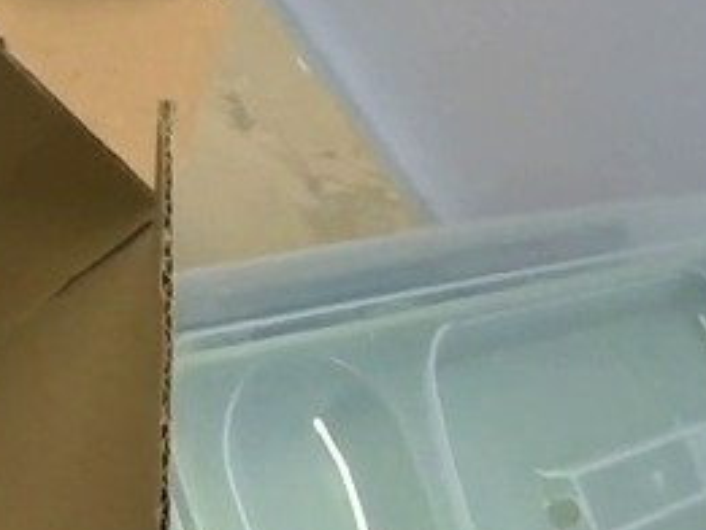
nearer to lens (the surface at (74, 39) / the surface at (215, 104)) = The surface at (74, 39)
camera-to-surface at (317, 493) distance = 29.0 cm
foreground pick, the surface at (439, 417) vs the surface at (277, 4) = The surface at (439, 417)
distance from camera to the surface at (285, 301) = 31.7 cm
